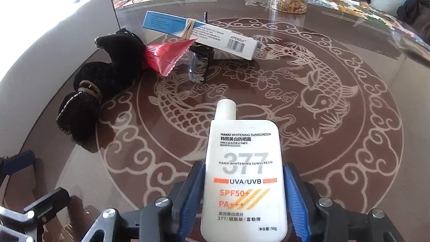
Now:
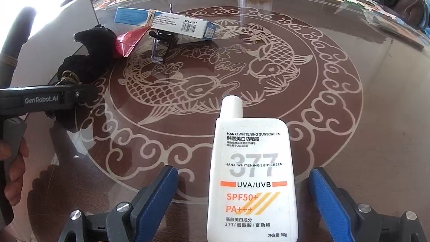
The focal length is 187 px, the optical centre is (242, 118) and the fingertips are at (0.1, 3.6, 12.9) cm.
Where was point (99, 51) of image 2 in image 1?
[125, 62]
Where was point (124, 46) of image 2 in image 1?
[160, 61]
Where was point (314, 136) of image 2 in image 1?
[367, 178]
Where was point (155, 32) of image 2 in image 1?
[193, 45]
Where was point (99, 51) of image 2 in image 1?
[126, 63]
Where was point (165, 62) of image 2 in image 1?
[205, 82]
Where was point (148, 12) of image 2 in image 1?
[186, 21]
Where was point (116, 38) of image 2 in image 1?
[147, 49]
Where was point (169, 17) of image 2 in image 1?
[211, 30]
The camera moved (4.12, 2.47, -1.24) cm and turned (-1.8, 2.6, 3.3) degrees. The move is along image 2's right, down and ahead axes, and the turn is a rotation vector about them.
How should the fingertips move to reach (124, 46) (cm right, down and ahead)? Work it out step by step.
Same point in image 1: (160, 61)
Lens distortion: too large to triangulate
Depth ≈ 15.4 cm
Right of the camera ≈ -12.2 cm
Down from the camera ≈ -7.5 cm
From the fingertips = (right, down, depth) − fingertips = (-12.2, -7.5, 15.4) − (0.1, 3.6, 12.9) = (-12.3, -11.1, 2.5) cm
Between the fingers? no
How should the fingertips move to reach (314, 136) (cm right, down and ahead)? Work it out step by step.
Same point in image 1: (367, 178)
Lens distortion: too large to triangulate
Depth ≈ 13.9 cm
Right of the camera ≈ 5.7 cm
Down from the camera ≈ 1.4 cm
From the fingertips = (right, down, depth) − fingertips = (5.7, 1.4, 13.9) − (0.1, 3.6, 12.9) = (5.6, -2.2, 1.0) cm
Between the fingers? no
